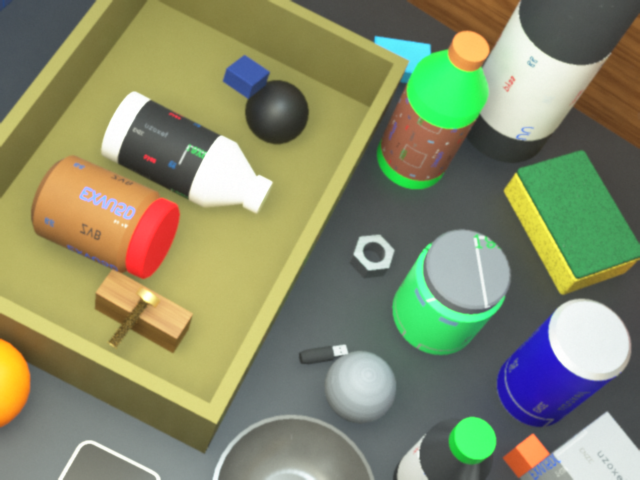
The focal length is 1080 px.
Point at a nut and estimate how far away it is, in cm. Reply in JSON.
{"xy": [376, 247], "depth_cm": 93.9}
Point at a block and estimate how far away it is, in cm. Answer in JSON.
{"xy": [246, 76], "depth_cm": 91.6}
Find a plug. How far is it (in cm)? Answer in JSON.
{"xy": [322, 354], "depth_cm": 87.8}
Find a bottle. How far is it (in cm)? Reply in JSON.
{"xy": [450, 452], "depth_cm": 76.1}
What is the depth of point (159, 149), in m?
0.882
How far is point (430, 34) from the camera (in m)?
1.076
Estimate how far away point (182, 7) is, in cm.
101.3
